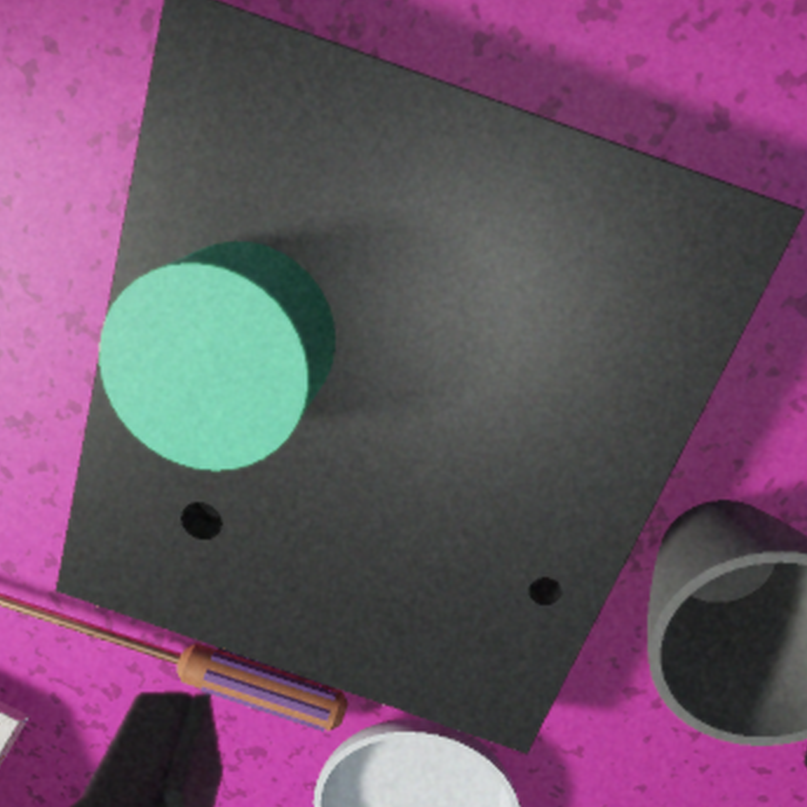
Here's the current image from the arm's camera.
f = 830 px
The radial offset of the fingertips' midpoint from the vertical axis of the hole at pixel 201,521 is 88 mm.
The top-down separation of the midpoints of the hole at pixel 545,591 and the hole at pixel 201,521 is 98 mm.
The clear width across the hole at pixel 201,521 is 12 mm.
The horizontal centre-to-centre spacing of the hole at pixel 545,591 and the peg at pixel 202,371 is 107 mm.
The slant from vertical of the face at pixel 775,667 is 12 deg.
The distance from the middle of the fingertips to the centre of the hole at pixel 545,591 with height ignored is 38 mm.
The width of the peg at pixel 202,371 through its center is 47 mm.
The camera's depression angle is 70 deg.
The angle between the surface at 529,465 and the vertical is 90 deg.
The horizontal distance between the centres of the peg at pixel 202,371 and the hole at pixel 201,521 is 57 mm.
